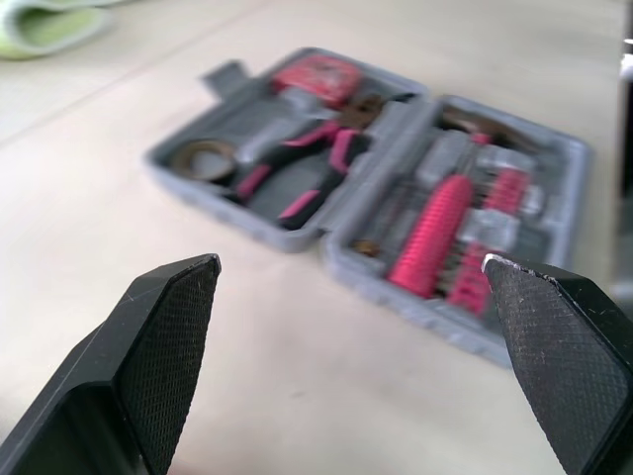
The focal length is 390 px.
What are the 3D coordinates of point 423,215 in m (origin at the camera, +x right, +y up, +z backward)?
(0.064, 0.012, -0.233)

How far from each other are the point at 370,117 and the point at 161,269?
240 mm

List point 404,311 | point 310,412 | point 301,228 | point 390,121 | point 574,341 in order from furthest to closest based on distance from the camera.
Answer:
point 390,121, point 301,228, point 404,311, point 310,412, point 574,341

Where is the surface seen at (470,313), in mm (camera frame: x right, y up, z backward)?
(74, -38, -186)

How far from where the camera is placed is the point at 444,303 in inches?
7.45

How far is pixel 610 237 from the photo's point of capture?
0.831 feet

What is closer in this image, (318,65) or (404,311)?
(404,311)

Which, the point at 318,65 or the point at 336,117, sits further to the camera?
the point at 318,65

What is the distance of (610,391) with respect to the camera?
5.9 cm

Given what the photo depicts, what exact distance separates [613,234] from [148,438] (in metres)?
0.30

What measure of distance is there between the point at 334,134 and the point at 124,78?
19.3 centimetres

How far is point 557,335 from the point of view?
0.238 ft

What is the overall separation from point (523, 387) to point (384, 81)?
0.29 meters

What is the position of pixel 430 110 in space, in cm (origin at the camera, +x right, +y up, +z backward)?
(8.7, 9.5, -29.7)

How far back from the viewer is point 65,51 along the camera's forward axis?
347 millimetres

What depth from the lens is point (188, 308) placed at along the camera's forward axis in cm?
8.1

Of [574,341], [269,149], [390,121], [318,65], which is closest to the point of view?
[574,341]

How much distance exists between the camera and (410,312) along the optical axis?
19.2 cm

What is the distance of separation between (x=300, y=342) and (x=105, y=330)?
0.13 metres

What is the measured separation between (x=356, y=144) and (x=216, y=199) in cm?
10.4

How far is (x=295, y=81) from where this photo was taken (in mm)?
309

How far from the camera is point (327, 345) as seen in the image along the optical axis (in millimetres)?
189

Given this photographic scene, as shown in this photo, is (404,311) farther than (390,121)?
No
